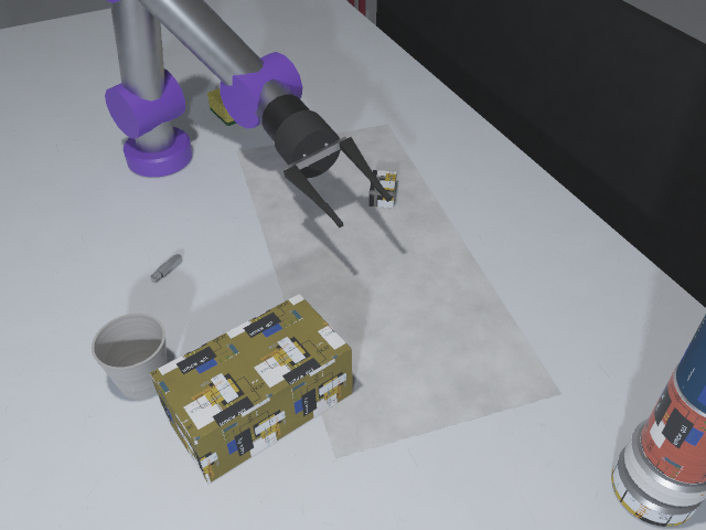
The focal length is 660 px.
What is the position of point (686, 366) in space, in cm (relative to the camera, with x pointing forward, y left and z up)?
(55.8, -28.0, -8.5)

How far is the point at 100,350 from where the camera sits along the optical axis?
2.516 feet

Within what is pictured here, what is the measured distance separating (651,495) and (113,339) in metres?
0.608

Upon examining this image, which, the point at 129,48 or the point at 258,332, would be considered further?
the point at 129,48

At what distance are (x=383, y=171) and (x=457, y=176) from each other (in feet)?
0.423

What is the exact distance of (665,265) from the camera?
120.3 cm

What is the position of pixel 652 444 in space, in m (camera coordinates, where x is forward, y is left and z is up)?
(0.630, -0.284, -0.170)

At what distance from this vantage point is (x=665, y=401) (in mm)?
601

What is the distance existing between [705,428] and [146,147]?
2.924ft

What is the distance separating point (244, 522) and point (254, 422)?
0.101m

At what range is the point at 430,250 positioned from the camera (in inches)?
38.15

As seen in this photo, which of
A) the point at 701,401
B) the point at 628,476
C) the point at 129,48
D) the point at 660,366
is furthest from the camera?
the point at 129,48

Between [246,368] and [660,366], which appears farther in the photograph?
[660,366]

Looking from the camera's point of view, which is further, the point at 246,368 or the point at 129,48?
the point at 129,48

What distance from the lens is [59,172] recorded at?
3.671ft

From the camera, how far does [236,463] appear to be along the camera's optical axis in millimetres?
720

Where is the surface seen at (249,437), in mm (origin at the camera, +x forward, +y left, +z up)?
(707, 110, -184)

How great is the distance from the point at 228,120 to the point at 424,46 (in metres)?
0.747

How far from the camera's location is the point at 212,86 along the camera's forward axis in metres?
1.320

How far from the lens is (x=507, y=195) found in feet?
3.473

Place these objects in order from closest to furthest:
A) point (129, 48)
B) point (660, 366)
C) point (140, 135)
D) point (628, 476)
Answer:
point (628, 476)
point (660, 366)
point (129, 48)
point (140, 135)

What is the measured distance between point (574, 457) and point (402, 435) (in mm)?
189

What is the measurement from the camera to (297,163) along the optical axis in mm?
890
